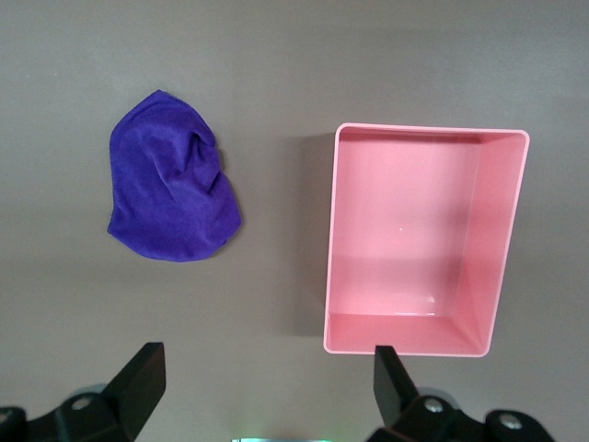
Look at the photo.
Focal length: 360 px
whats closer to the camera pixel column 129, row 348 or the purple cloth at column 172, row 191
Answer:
purple cloth at column 172, row 191
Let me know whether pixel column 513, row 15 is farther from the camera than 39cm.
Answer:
Yes.
